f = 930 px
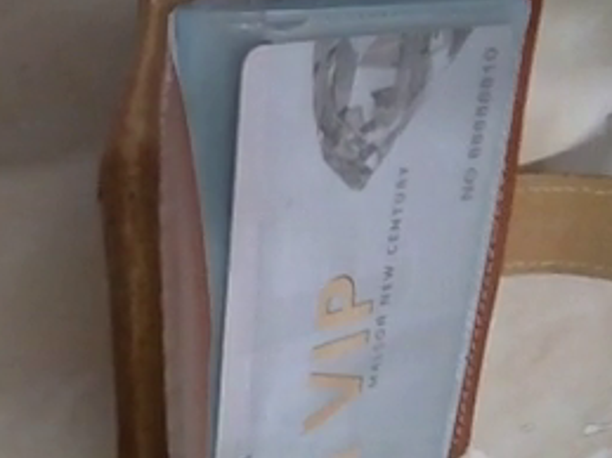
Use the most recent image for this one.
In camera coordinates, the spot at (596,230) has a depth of 19.2 centimetres.
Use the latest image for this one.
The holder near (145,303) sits 6.5 centimetres from the camera.
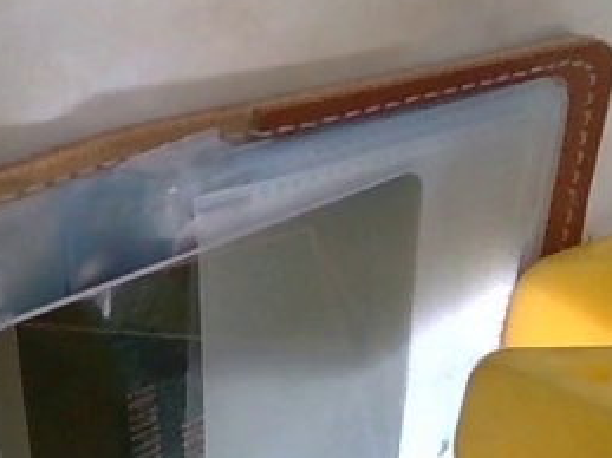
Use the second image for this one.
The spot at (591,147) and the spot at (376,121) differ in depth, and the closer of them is the spot at (376,121).
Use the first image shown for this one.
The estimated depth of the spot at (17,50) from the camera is 12.6 centimetres.
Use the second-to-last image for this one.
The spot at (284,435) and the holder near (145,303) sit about 8.6 centimetres from each other.
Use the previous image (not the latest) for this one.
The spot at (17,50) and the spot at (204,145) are 3.2 centimetres apart.
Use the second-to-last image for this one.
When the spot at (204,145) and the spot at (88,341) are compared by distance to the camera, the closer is the spot at (204,145).
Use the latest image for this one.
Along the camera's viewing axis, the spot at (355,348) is 12.2 centimetres out.
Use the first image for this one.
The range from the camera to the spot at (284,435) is 14.6 centimetres.
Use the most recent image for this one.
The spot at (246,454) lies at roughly 11.6 centimetres from the camera.
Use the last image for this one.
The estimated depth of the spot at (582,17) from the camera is 13.2 centimetres.
